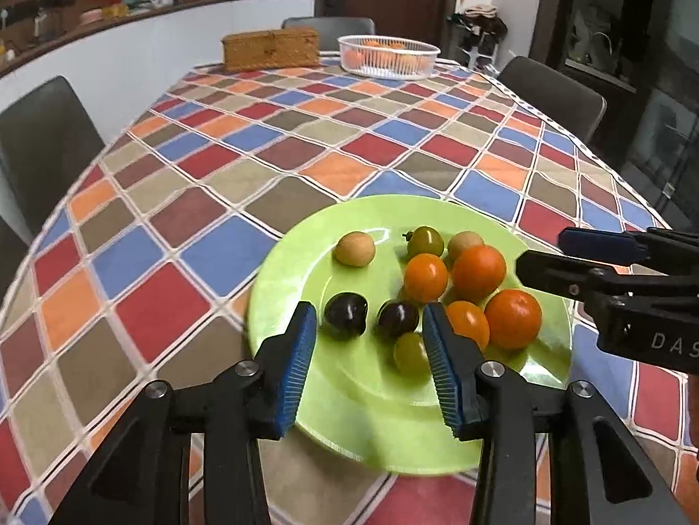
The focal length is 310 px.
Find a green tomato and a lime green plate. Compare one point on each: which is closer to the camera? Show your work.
Green tomato: at (425, 241), depth ≈ 22.9 cm
Lime green plate: at (363, 410), depth ≈ 14.8 cm
Comparison: 14.8 < 22.9
Closer: lime green plate
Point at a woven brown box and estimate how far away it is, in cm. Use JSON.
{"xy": [269, 47], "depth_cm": 66.8}
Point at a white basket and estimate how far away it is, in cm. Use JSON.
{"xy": [389, 56], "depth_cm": 65.5}
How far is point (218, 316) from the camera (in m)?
0.194
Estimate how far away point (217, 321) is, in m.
0.191
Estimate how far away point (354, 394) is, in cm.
15.7
